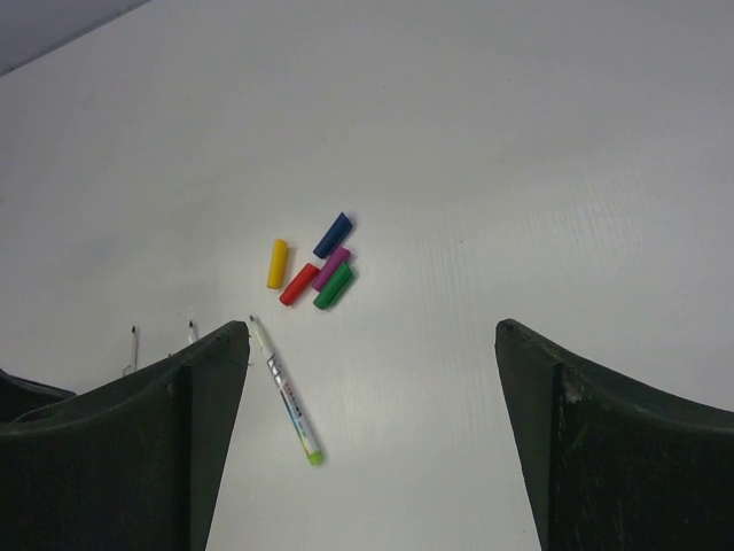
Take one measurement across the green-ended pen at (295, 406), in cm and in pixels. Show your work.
Actual size ≈ 13.2 cm
Opposite edges: (257, 318), (320, 464)
Size in pixels = √((320 − 257)² + (464 − 318)²) = 159 px
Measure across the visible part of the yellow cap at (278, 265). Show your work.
Actual size ≈ 4.2 cm
Opposite edges: (274, 288), (283, 239)
Size in pixels = √((283 − 274)² + (288 − 239)²) = 50 px
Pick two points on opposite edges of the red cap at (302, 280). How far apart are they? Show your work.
Actual size ≈ 4.1 cm
Opposite edges: (283, 304), (314, 266)
Size in pixels = √((314 − 283)² + (304 − 266)²) = 49 px
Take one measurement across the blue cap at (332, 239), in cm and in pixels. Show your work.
Actual size ≈ 4.1 cm
Opposite edges: (319, 257), (349, 217)
Size in pixels = √((349 − 319)² + (257 − 217)²) = 50 px
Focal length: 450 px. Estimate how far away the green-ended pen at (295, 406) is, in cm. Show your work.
Distance from the camera = focal length × actual size ÷ size in pixels = 450 × 13.2 ÷ 159 = 37.4 cm
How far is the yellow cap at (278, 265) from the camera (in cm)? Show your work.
Distance from the camera = focal length × actual size ÷ size in pixels = 450 × 4.2 ÷ 50 = 37.8 cm
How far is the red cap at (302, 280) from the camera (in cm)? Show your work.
Distance from the camera = focal length × actual size ÷ size in pixels = 450 × 4.1 ÷ 49 = 37.7 cm
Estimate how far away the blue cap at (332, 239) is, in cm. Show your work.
Distance from the camera = focal length × actual size ÷ size in pixels = 450 × 4.1 ÷ 50 = 36.9 cm
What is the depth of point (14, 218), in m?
0.563
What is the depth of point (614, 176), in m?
0.305
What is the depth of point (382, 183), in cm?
37.3
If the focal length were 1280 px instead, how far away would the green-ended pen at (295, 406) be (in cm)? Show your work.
Distance from the camera = focal length × actual size ÷ size in pixels = 1280 × 13.2 ÷ 159 = 106.3 cm
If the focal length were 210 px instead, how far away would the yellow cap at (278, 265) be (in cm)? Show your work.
Distance from the camera = focal length × actual size ÷ size in pixels = 210 × 4.2 ÷ 50 = 17.6 cm
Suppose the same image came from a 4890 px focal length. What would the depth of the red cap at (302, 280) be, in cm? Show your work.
Distance from the camera = focal length × actual size ÷ size in pixels = 4890 × 4.1 ÷ 49 = 409.2 cm
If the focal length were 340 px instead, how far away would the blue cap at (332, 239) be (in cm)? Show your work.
Distance from the camera = focal length × actual size ÷ size in pixels = 340 × 4.1 ÷ 50 = 27.9 cm
